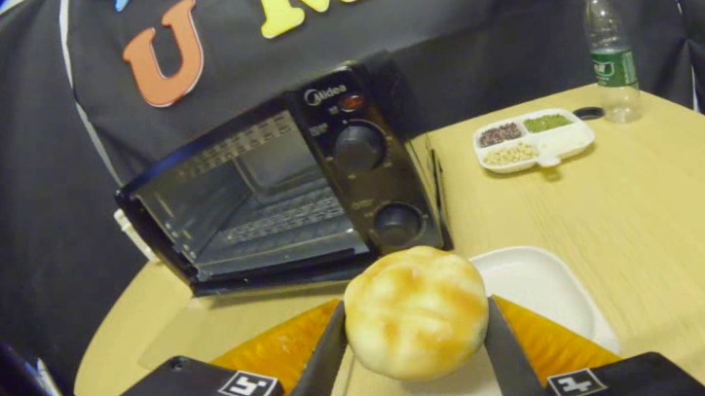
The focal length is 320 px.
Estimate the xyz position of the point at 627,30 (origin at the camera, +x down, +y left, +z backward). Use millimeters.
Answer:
(-470, -647, -432)

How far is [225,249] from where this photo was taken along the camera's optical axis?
0.393m

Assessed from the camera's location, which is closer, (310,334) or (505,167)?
(310,334)

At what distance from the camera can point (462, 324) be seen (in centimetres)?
11.2

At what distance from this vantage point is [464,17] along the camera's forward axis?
21.06 inches

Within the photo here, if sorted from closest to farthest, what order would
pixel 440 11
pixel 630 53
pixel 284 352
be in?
pixel 284 352
pixel 630 53
pixel 440 11

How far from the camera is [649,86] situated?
1.597 feet

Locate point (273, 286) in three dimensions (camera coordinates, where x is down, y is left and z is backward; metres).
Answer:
(0.107, 0.088, -0.320)

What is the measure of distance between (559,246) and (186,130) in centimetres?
89.9

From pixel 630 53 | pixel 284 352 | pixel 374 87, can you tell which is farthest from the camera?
pixel 630 53

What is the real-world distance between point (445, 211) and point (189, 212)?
0.323 m

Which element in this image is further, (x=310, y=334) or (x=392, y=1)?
(x=392, y=1)

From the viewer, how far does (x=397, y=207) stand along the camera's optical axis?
25.8 cm

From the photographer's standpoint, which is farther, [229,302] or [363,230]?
[229,302]

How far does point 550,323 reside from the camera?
100 millimetres

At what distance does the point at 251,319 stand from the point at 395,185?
24.9 cm

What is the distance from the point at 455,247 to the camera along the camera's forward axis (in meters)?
0.296

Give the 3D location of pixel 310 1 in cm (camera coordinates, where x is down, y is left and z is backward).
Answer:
(-49.9, 12.3, -58.2)

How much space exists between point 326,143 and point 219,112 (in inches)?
25.64

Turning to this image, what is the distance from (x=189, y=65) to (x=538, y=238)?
2.895 ft

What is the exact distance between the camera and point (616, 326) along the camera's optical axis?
0.133 metres

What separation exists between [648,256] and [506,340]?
7.03 inches

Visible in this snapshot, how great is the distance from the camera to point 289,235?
0.366 metres
